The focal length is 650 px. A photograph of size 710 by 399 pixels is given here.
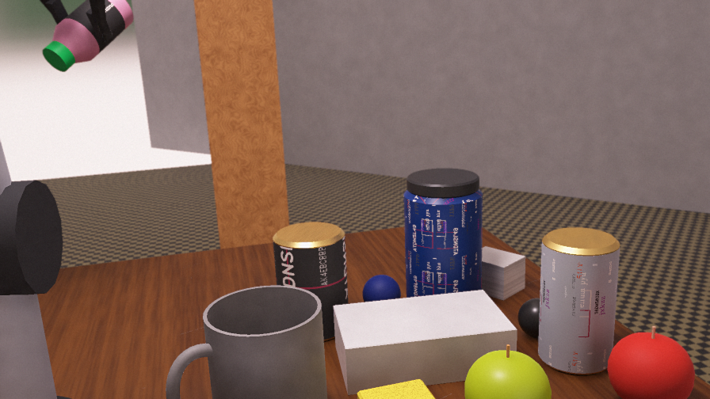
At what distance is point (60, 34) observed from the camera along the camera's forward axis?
2.216 feet

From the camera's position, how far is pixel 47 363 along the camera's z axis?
18.82 inches

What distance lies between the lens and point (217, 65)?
175.9cm

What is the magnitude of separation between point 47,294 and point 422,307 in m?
0.49

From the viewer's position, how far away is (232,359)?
0.47 meters

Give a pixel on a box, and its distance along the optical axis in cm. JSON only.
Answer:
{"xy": [417, 338], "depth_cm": 57.4}

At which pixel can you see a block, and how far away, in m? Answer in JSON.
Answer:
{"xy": [501, 273], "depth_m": 0.742}

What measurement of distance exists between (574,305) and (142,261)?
609 mm

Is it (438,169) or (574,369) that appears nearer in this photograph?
(574,369)

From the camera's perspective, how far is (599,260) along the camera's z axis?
21.86 inches

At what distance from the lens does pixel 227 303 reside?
1.764 ft

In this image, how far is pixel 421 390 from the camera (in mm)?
517

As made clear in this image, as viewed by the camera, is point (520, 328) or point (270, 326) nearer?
point (270, 326)

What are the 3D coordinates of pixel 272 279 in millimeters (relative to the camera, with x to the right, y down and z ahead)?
(-106, 103, 840)

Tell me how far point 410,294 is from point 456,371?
15.5 centimetres

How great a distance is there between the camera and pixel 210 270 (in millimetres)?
882

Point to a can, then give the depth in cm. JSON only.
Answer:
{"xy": [578, 300], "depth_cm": 56.6}

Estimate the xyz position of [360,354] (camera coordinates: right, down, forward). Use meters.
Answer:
(0.004, 0.134, 0.566)

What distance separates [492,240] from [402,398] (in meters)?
0.48

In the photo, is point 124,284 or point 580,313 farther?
point 124,284

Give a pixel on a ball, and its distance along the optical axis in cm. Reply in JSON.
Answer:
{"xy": [381, 289], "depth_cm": 71.0}
